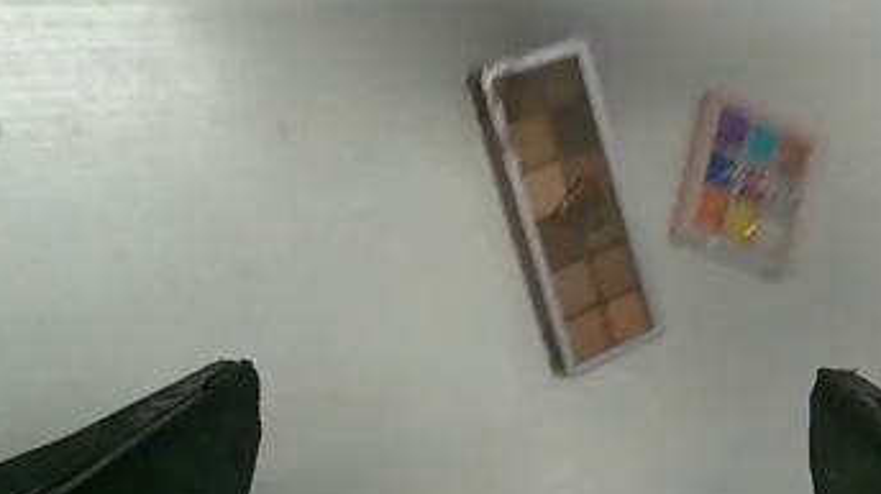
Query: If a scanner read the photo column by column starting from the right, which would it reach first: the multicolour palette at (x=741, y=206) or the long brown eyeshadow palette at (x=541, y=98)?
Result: the multicolour palette
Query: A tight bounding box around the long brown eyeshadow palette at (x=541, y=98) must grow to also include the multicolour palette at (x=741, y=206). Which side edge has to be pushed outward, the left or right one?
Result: right
